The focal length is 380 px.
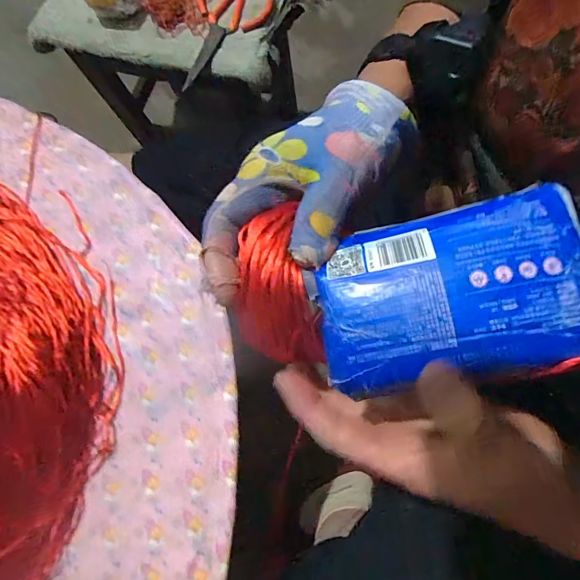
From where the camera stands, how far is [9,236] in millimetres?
380

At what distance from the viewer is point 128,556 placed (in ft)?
1.107

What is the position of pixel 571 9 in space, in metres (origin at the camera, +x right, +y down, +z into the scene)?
(0.121, -0.120, 0.146)

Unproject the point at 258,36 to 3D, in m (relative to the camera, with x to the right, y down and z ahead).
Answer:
(-0.041, -0.350, 0.520)

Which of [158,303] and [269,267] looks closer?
[269,267]

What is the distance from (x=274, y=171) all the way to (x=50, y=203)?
0.308m

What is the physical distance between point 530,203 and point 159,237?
0.325 meters

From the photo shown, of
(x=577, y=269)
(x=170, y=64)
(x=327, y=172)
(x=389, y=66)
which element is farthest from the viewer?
(x=170, y=64)

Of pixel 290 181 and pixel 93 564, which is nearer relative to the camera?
pixel 290 181

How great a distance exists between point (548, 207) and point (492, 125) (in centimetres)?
6.1

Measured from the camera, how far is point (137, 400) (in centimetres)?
36.0

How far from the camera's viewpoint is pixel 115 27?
534 mm

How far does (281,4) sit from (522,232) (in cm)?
53.7

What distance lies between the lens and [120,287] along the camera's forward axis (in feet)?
1.244

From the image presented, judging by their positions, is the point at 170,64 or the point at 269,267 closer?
the point at 269,267

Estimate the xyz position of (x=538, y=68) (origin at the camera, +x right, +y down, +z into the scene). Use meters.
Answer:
(0.115, -0.103, 0.161)

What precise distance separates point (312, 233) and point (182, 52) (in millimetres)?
478

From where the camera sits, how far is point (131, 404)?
0.360 meters

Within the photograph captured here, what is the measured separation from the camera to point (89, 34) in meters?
0.541

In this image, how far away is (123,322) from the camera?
1.229ft

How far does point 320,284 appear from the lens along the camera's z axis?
0.601 feet

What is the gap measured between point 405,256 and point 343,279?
31mm

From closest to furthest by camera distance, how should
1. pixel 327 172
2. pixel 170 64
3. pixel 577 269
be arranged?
pixel 577 269, pixel 327 172, pixel 170 64
